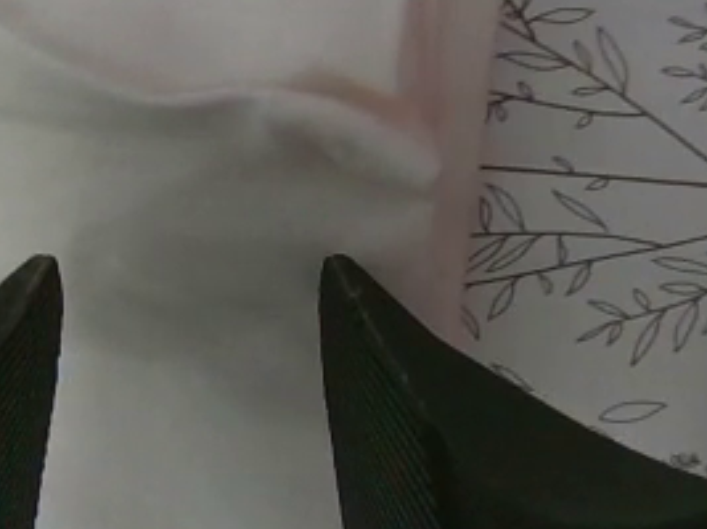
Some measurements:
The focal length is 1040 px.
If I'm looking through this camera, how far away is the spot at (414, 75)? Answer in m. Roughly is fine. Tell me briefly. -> The spot at (414, 75) sits 0.15 meters from the camera.
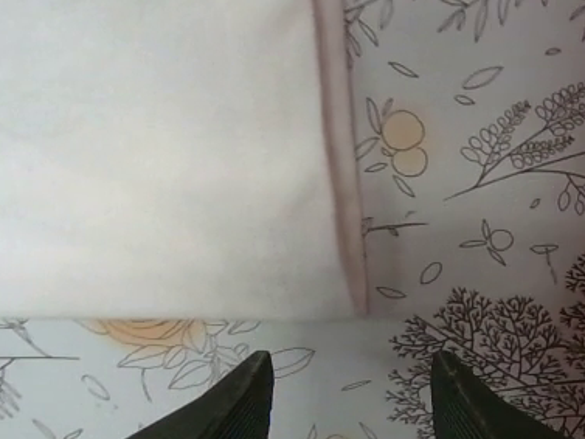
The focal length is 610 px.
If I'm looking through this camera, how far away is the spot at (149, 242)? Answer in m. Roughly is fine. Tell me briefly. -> The spot at (149, 242) sits 0.18 meters from the camera.
